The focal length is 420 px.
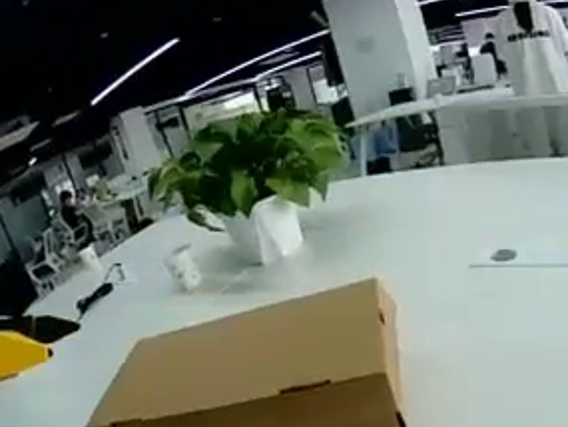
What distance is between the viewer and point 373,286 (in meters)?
0.389

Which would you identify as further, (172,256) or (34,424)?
(172,256)

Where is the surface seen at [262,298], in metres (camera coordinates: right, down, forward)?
(-0.037, 0.138, 0.682)

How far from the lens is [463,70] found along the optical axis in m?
5.232

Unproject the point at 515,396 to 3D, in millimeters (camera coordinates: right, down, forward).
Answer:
(194, 151, 292)

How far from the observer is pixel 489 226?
64.7cm

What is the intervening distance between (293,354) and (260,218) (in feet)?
1.622

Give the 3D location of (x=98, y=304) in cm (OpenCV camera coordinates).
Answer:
(-51.5, 21.9, 105.4)

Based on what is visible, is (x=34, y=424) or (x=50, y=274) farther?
(x=50, y=274)

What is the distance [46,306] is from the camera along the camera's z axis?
132.1 cm

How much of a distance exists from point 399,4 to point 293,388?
6.213m

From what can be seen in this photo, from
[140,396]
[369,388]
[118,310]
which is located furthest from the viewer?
[118,310]

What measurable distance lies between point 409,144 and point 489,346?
4588mm

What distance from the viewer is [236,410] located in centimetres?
29.4

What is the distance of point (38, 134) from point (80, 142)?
31.31 inches

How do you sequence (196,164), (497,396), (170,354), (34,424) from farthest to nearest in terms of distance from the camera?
(196,164) → (34,424) → (170,354) → (497,396)

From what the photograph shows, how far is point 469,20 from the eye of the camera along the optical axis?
605.5 cm

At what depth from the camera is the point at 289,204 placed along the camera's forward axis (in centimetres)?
84.9

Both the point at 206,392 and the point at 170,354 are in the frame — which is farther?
the point at 170,354

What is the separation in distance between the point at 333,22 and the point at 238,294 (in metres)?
5.920

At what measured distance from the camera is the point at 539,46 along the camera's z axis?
87.09 inches

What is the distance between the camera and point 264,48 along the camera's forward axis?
6431 millimetres

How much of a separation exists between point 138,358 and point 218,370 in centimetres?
13.5
